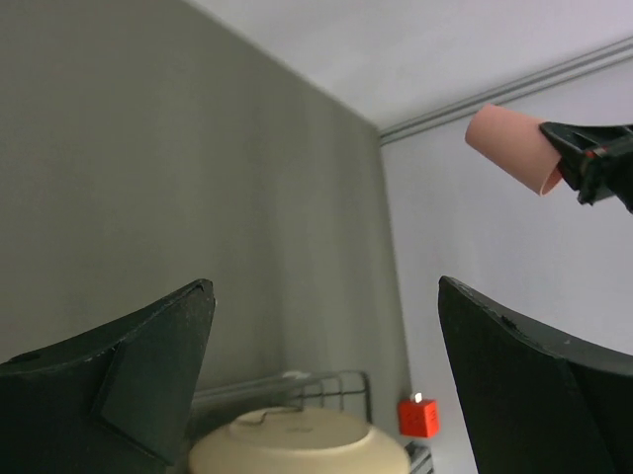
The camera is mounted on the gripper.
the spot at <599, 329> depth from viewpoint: 26.3 inches
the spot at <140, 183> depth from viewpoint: 15.9 inches
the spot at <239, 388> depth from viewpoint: 18.1 inches
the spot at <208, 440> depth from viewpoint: 13.9 inches
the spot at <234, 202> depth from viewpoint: 20.0 inches
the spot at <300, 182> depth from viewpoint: 25.0 inches
